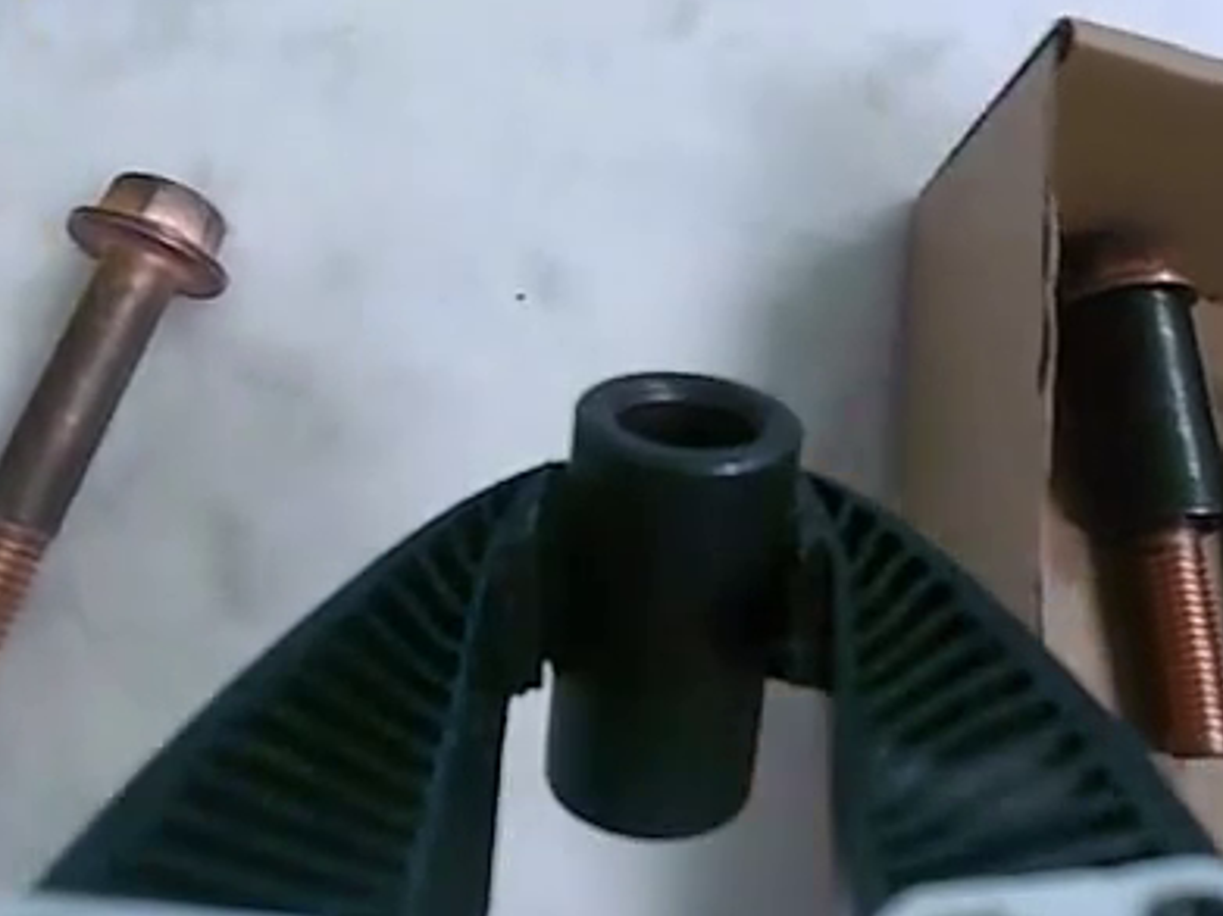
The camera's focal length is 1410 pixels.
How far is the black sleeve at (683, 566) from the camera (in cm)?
12.8
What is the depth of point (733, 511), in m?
0.12
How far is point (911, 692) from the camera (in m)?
0.10
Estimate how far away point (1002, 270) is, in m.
0.18
